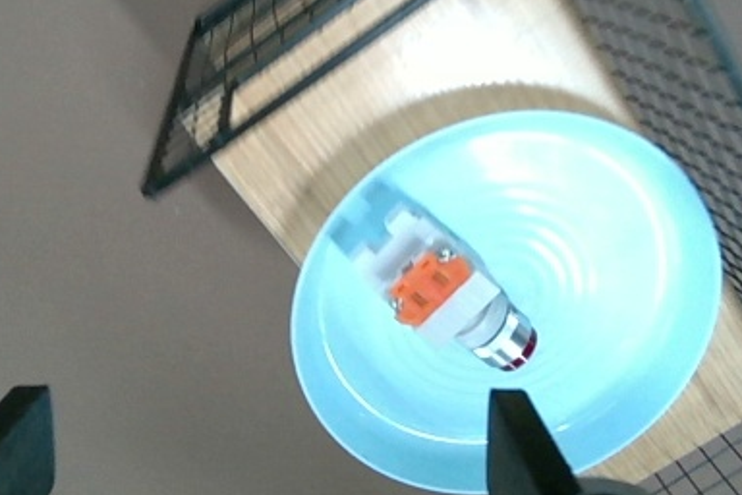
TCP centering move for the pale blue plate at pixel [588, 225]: right 13 cm, up 1 cm
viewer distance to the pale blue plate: 33 cm
